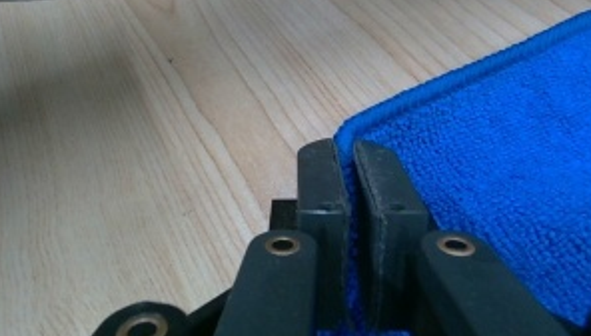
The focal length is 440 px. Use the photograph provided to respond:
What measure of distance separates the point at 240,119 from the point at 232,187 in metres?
0.026

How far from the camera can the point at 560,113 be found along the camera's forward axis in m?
0.124

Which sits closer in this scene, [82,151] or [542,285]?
[542,285]

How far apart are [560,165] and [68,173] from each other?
0.484 ft

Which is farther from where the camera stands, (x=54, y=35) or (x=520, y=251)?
(x=54, y=35)

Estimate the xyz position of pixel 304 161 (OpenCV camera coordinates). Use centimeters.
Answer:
(0.2, -0.2, 9.6)

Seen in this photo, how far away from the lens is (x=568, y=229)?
0.313 feet

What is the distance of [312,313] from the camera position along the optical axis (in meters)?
0.056

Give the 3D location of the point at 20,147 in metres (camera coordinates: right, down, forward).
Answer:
(-0.097, -0.008, 0.155)

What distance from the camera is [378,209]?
0.077 m

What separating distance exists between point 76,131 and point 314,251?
12.0cm

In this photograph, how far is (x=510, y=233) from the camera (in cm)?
9.7

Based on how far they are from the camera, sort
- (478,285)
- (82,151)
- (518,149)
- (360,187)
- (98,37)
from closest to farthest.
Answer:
(478,285)
(360,187)
(518,149)
(82,151)
(98,37)

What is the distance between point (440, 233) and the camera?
0.240 feet

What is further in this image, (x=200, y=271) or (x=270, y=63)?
(x=270, y=63)

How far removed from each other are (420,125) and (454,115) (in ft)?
0.035

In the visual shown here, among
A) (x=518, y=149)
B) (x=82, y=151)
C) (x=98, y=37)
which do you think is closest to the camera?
(x=518, y=149)

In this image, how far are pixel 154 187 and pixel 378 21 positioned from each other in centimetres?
10.1

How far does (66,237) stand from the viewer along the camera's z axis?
135 millimetres

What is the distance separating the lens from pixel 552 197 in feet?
0.331

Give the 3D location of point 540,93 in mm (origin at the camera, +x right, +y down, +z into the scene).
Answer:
(80, -24, 138)

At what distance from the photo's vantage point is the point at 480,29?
15.5cm
